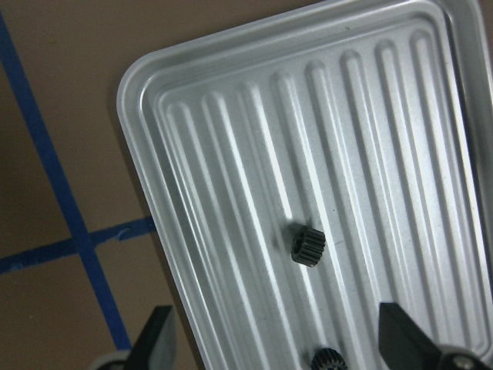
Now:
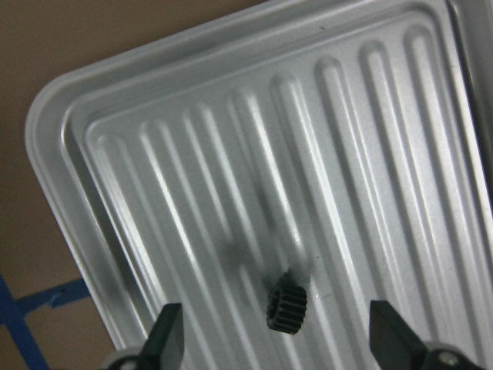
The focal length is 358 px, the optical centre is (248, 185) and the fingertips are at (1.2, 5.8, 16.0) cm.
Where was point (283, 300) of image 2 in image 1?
[307, 239]
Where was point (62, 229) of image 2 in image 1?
[139, 176]
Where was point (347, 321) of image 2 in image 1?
[354, 264]
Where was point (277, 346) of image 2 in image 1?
[297, 281]
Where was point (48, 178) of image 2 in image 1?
[130, 132]
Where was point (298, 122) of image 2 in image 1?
[325, 101]
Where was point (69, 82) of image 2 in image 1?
[153, 59]
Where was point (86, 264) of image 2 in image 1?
[154, 206]
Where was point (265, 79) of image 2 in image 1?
[301, 65]
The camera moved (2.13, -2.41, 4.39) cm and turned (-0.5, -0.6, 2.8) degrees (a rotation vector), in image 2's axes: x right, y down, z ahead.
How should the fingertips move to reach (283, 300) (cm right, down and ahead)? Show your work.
Match in image 1: (307, 239)
Lens distortion: small
Corrected for the turn = (307, 239) rotated by (0.5, 0.6, -2.8) degrees = (313, 233)
Parallax in y = 233 - 300 = -67 px
Pixels from centre = 233 - 185 = 48 px
Depth = (focal length * move down - pixels from centre * move ahead) / parallax = (358 * (-2.41) - 48 * 4.39) / (-67) = (-862.78 - 210.72) / (-67) = -1073.5 / (-67) = 16.0 cm
Right of the camera = (x - centre x) * depth / focal length = (283 - 248) * 16.0 / 358 = 1.6 cm
Down from the camera = (y - centre y) * depth / focal length = (300 - 185) * 16.0 / 358 = 5.1 cm
From the fingertips = (right, down, depth) - fingertips = (1.6, 5.1, 16.0) - (1.2, 5.8, 16.0) = (0.4, -0.7, 0.0) cm
Between the fingers? yes
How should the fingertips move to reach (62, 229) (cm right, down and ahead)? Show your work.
Match in image 1: (139, 176)
Lens distortion: small
Corrected for the turn = (139, 176) rotated by (0.5, 0.6, -2.8) degrees = (143, 178)
Parallax in x = 143 - 62 = 81 px
Pixels from centre = 143 - 248 = -105 px
Depth = (focal length * move right - pixels from centre * move ahead) / parallax = (358 * 2.13 - (-105) * 4.39) / 81 = (762.54 - (-460.95)) / 81 = 1223.49 / 81 = 15.1 cm
Right of the camera = (x - centre x) * depth / focal length = (62 - 248) * 15.1 / 358 = -7.8 cm
Down from the camera = (y - centre y) * depth / focal length = (229 - 185) * 15.1 / 358 = 1.9 cm
From the fingertips = (right, down, depth) - fingertips = (-7.8, 1.9, 15.1) - (1.2, 5.8, 16.0) = (-9.0, -3.9, -0.9) cm
Between the fingers? no
